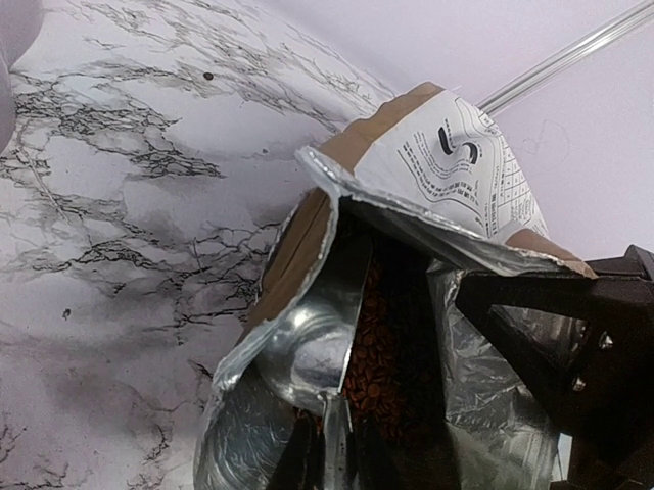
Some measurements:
Question: Is the surface at (138, 395) at less than 12in from the camera? True or false?
Answer: true

Question: So how far away from us is the surface at (483, 141) in this picture? I need it in inches. Round it.
Answer: around 7in

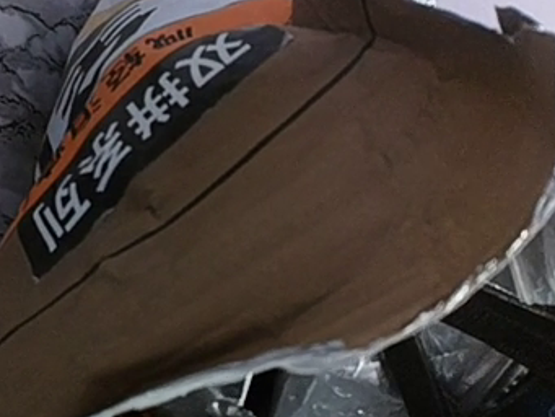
Question: Is the surface at (266, 179) at less than 3.6in from the camera? True or false?
Answer: true

Question: So how far away from us is the surface at (187, 101) in this picture? I need it in inches. Round it.
Answer: around 3in

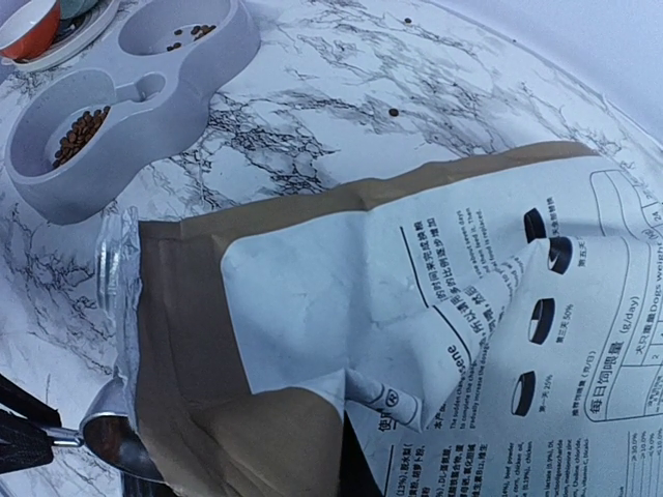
Question: Is the surface at (168, 62) at less than 6in from the camera? True or false?
Answer: false

Question: So how far away from us is the surface at (548, 77) in this picture? I need it in inches. Round it.
Answer: around 13in

